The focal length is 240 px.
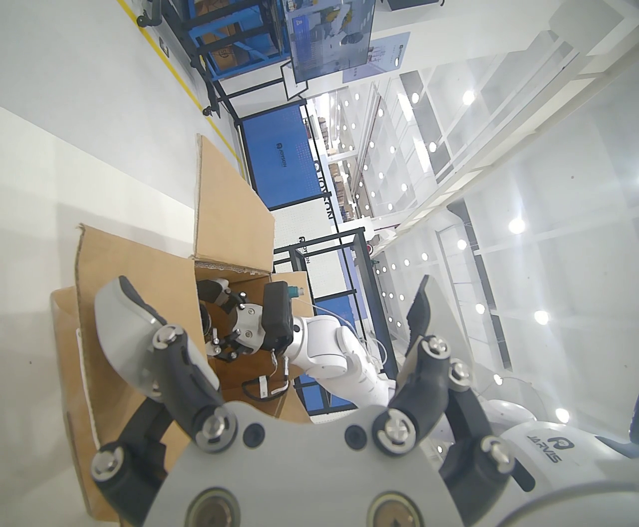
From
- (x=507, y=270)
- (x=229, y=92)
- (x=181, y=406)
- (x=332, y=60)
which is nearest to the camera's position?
(x=181, y=406)

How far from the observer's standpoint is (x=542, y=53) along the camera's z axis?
2818 mm

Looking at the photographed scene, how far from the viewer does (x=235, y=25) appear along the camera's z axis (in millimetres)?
2191

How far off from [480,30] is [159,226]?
14.233ft

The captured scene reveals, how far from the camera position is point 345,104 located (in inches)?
189.60

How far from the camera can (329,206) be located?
3.247 m

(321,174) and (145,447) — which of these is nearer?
(145,447)

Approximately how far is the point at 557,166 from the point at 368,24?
3.483 metres

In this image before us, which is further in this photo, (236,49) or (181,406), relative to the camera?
(236,49)

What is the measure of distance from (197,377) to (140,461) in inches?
1.20

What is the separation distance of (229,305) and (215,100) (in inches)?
115.30

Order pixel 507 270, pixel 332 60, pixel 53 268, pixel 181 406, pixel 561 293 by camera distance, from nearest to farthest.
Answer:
pixel 181 406 < pixel 53 268 < pixel 332 60 < pixel 561 293 < pixel 507 270

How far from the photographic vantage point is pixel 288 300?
0.309 metres

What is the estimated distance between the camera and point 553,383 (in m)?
3.607

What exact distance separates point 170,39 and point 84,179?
2.579 m

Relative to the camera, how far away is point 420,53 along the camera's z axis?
291.0 cm

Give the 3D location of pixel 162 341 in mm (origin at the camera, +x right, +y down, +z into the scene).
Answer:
(-47, 24, 78)

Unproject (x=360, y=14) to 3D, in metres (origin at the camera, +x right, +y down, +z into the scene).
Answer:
(0.475, -2.185, 1.916)

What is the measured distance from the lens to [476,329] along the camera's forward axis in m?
4.652

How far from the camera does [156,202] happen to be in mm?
422

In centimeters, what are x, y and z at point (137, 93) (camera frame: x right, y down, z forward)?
(-100.8, -104.6, 134.7)

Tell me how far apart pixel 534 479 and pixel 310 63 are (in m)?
3.139
